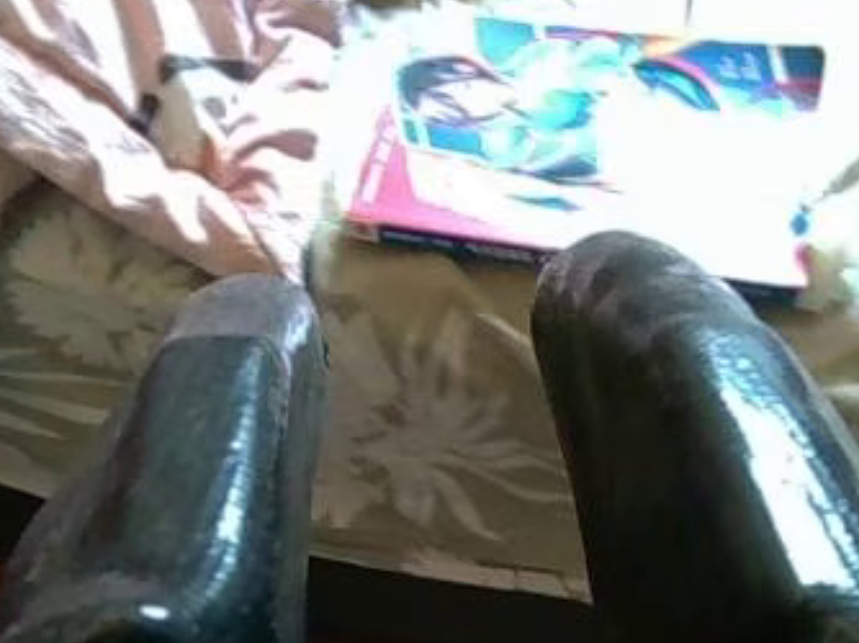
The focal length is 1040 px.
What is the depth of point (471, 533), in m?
0.60
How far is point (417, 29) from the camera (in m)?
0.54
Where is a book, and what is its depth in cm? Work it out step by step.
Location: (528, 137)
Endpoints: (376, 129), (807, 170)
Apparent size = sqrt((807 - 376)**2 + (170 - 129)**2) = 433 px
Physical size ~ 20.5 cm
Distance from the camera = focal length * physical size / apparent size = 1040 * 20.5 / 433 = 49.2 cm
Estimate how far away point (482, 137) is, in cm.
50.4
